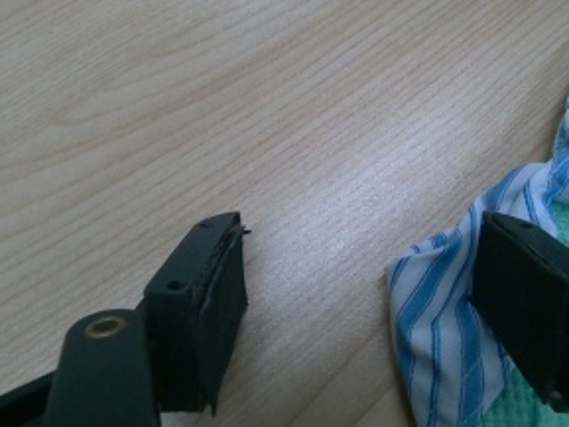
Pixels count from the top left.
Q: how far between the spot at (x=28, y=327) and the spot at (x=235, y=402)
Answer in centimetres. Digits only.
A: 5
Q: how far away is the spot at (x=235, y=402) from the camera in this shot
Answer in centimetres. Digits only.
A: 10
Q: Give me the range from the camera to the spot at (x=371, y=28). Answer in centimetres. Digits only.
A: 13
Q: Figure out the depth difference between the spot at (x=410, y=111) and the closer spot at (x=487, y=309)
Answer in centimetres. Digits only.
A: 4
Q: How much distance separates the camera from the spot at (x=28, y=327) (centimetres)? Digits only.
A: 11
Q: Measure how far the spot at (x=410, y=111) and the spot at (x=101, y=73) are from each other. Answer in centimetres. Digits only.
A: 9
Q: From this vantage point, how far off is the spot at (x=101, y=73) (centimetres)? Digits only.
A: 13
